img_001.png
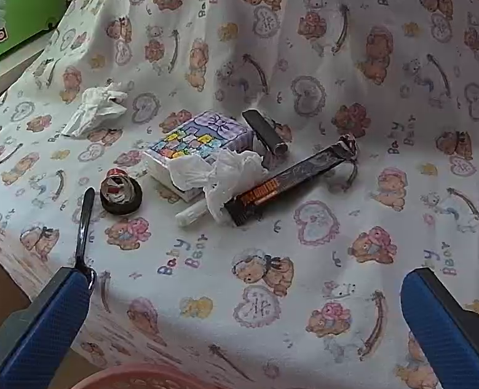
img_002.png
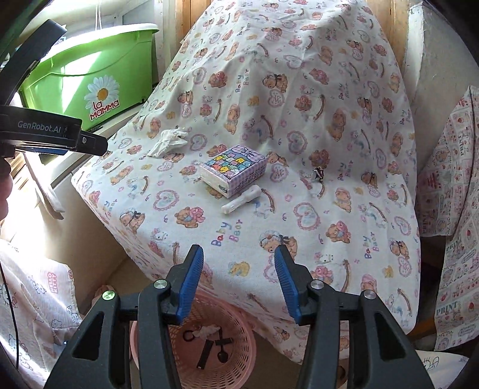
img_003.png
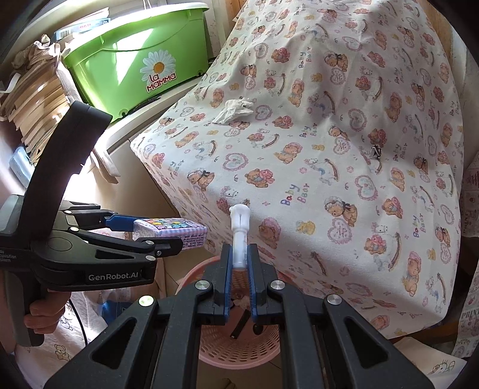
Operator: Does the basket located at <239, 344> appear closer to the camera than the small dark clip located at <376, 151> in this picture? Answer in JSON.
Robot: {"value": false}
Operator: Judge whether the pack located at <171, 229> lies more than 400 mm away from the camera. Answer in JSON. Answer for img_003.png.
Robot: {"value": false}
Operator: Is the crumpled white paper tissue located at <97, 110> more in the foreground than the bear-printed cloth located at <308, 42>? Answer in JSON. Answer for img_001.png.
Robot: {"value": false}
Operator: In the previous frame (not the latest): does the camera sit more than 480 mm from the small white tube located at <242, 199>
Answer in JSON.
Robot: {"value": false}
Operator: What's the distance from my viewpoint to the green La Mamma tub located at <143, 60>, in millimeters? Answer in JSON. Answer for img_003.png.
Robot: {"value_mm": 323}
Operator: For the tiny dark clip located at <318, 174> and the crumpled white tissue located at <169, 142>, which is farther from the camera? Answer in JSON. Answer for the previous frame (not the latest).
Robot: {"value": "crumpled white tissue"}
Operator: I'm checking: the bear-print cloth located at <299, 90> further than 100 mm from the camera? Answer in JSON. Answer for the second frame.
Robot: {"value": true}
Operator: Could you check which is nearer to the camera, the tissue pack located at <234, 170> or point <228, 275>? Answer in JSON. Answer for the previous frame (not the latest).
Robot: {"value": "point <228, 275>"}
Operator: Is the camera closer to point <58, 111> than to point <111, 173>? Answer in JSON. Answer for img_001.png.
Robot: {"value": false}
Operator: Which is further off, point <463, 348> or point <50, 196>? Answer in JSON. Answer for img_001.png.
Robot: {"value": "point <50, 196>"}
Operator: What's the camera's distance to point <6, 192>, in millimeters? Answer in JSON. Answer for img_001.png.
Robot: {"value_mm": 297}
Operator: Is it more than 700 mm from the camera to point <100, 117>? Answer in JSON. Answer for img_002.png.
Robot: {"value": false}
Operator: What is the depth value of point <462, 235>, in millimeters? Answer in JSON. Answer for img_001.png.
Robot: {"value_mm": 230}
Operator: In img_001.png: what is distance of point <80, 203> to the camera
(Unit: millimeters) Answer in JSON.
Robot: {"value_mm": 283}
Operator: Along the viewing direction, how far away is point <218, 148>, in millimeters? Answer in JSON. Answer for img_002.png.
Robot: {"value_mm": 290}
